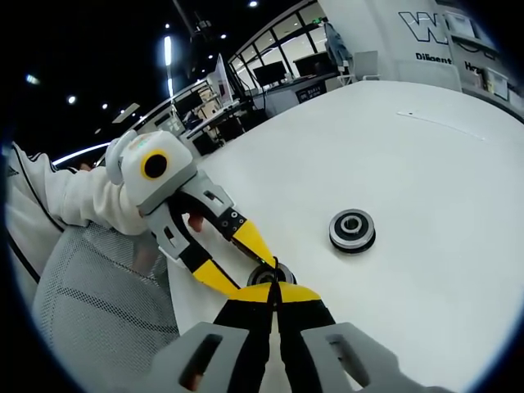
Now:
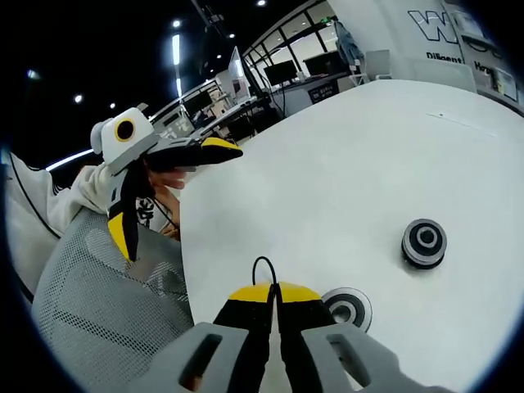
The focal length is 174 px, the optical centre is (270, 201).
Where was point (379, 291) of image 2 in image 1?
[307, 269]
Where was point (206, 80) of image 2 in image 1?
[198, 80]
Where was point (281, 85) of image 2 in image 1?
[270, 86]
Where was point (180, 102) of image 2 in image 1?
[171, 102]
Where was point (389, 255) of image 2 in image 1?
[320, 240]
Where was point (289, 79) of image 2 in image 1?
[278, 79]
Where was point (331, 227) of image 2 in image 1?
[277, 217]
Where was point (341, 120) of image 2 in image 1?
[312, 123]
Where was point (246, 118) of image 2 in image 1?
[235, 118]
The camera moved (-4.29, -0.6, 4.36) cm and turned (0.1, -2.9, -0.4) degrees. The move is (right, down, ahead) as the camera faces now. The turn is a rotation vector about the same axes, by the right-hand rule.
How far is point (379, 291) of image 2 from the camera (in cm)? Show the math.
Match in image 1: (307, 269)
Lens distortion: too large to triangulate
Depth by eye ~ 10.0 cm
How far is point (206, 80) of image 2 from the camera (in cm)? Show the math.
Match in image 1: (198, 80)
Lens distortion: too large to triangulate
Depth by eye ~ 426.4 cm
